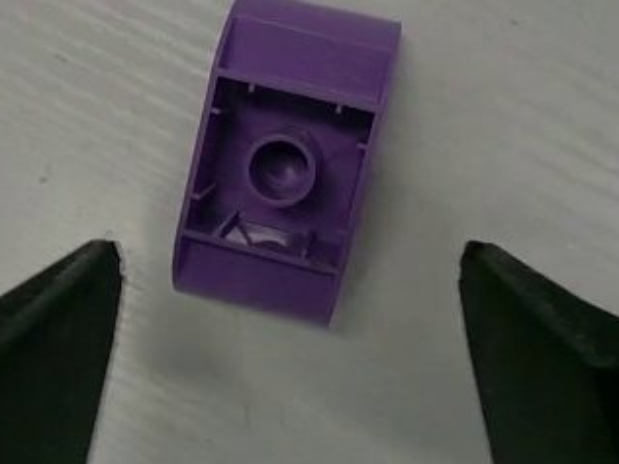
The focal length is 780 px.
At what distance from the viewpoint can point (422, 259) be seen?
16.1 cm

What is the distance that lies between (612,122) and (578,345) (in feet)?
0.24

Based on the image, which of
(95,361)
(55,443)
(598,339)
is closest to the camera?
(598,339)

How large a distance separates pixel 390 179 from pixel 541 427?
6.5 centimetres

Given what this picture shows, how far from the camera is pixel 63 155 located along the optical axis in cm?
16.2

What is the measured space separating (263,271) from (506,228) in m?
0.05

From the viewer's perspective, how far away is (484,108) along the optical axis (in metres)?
0.15

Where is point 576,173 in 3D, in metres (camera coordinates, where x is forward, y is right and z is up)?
(0.155, 0.053, 0.012)

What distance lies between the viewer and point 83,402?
13.1 centimetres

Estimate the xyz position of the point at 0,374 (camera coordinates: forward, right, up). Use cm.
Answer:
(9.5, -3.8, -1.7)

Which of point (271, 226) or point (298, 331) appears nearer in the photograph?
point (271, 226)

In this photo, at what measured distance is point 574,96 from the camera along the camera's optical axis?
152mm

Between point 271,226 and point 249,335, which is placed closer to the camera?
point 271,226

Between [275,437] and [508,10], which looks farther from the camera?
[275,437]

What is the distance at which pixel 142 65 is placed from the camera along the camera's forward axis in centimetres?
15.6

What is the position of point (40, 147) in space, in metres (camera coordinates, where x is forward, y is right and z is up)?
(0.162, -0.057, 0.018)

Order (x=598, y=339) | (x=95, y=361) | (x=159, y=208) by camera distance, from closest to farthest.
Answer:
(x=598, y=339) < (x=95, y=361) < (x=159, y=208)

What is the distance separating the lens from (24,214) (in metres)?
0.17

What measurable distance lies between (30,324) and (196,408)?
0.242ft

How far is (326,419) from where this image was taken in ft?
0.56

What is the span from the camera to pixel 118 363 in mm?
171

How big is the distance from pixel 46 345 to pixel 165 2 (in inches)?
3.00

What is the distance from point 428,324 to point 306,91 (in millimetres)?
59
